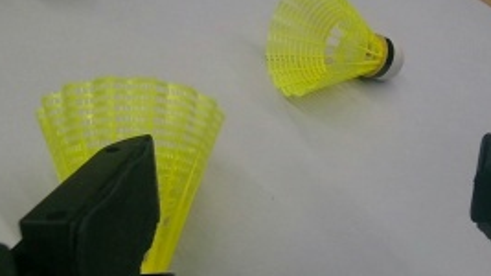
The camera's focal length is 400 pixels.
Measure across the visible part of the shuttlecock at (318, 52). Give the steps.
Real size ≈ 5.8 cm
Opposite edges: (280, 89), (359, 14)
Apparent size = sqrt((359 - 280)^2 + (89 - 14)^2) = 109 px
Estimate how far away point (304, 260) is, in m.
0.164
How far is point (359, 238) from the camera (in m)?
0.177
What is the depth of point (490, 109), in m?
0.268
